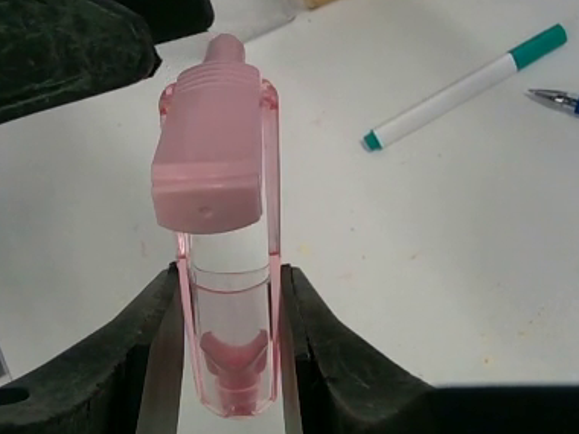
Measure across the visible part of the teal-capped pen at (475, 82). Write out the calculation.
Real size ≈ 12.2 cm
Edges: (366, 145), (564, 31)
Size in pixels = sqrt((564 - 366)^2 + (145 - 31)^2) = 228 px
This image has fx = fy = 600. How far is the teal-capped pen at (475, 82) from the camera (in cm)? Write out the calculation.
Depth = focal length * real size / size in pixels = 600 * 12.2 / 228 = 32.1 cm
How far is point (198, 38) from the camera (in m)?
0.433
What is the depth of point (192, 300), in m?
0.146
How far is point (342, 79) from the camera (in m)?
0.376
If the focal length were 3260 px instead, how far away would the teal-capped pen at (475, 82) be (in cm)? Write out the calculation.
Depth = focal length * real size / size in pixels = 3260 * 12.2 / 228 = 174.4 cm
